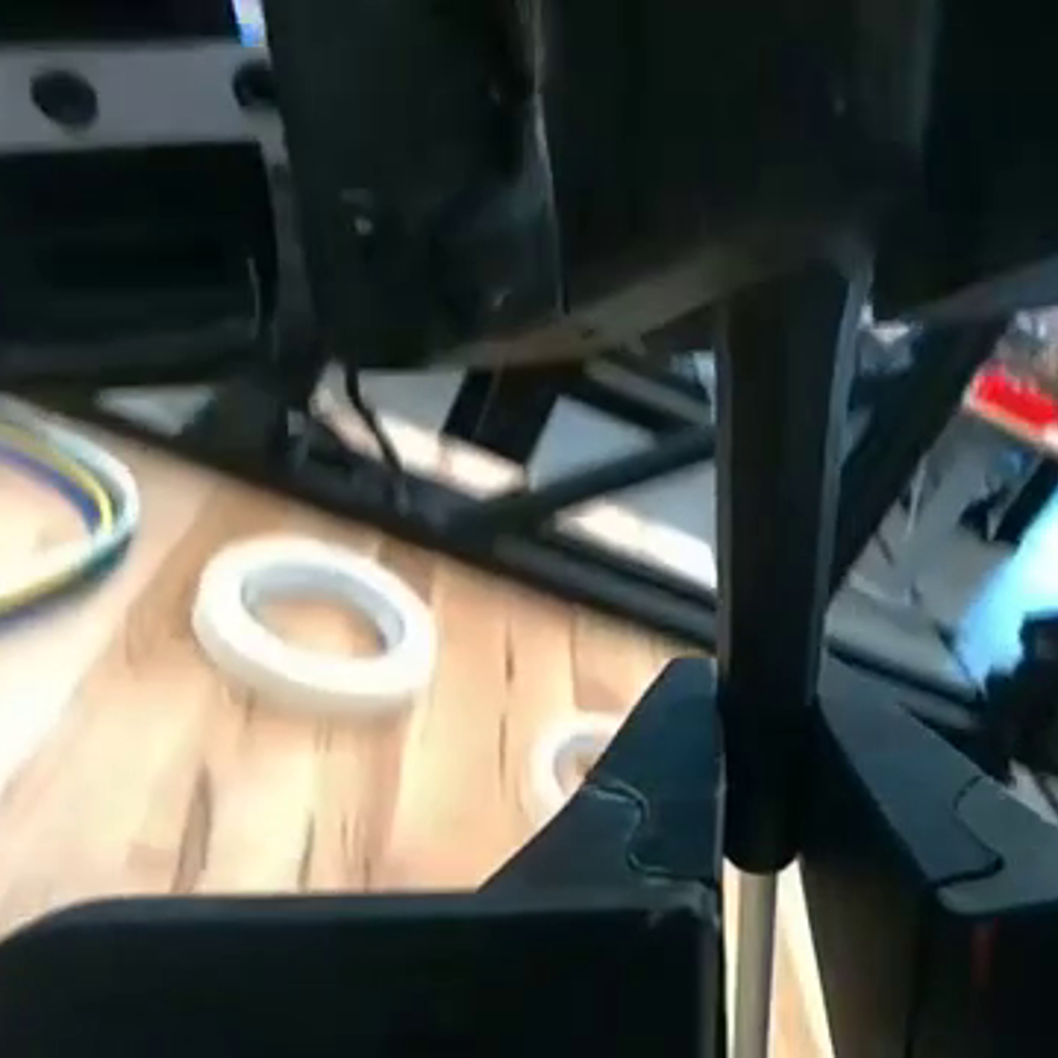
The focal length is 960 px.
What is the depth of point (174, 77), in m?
0.105
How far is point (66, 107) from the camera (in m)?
0.104
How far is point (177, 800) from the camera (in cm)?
35.2
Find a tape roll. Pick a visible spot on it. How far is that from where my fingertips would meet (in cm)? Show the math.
Where the fingertips would meet: at (760, 705), depth: about 11.0 cm
Tape roll: at (283, 568), depth: about 48.3 cm
Forward = object depth - fingertip depth = 48.3 - 11.0 = 37.3 cm
Right of the fingertips: about -20.8 cm
Down from the fingertips: about -0.4 cm
Distance = sqrt(forward^2 + right^2 + down^2) = sqrt(37.3^2 + (-20.8)^2 + (-0.4)^2) = 42.7 cm
